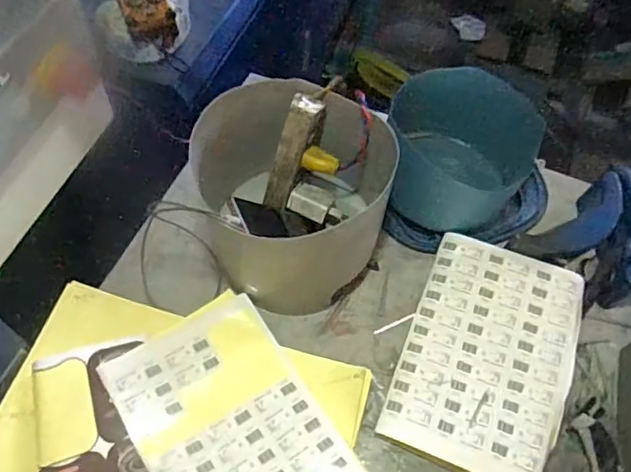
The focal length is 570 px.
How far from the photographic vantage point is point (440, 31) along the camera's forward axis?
6.667 feet

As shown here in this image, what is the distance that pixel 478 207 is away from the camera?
773mm

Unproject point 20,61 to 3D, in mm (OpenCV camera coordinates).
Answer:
(-246, -146, 474)

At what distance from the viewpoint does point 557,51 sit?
5.146ft

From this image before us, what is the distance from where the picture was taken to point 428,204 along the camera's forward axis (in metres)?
0.78

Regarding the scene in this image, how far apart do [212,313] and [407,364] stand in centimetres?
24.1

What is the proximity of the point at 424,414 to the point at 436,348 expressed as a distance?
83 millimetres

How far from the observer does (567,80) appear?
168.4 centimetres

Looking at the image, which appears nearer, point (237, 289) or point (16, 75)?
point (16, 75)

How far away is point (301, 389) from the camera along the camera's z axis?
64.7 centimetres

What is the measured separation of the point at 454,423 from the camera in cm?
62.3

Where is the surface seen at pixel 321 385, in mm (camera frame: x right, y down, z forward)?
(6, 171, 648)

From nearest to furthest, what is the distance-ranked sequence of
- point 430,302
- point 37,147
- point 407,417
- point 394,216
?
point 37,147 < point 407,417 < point 430,302 < point 394,216

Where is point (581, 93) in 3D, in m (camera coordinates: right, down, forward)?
(0.778, -0.417, 1.661)

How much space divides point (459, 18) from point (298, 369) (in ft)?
5.57

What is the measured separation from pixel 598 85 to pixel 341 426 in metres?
1.41

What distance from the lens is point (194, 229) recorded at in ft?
2.50

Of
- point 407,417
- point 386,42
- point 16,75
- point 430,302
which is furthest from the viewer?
point 386,42

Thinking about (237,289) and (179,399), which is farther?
(237,289)

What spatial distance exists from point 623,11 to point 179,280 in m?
1.55

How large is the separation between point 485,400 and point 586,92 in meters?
1.32

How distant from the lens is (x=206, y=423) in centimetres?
61.9
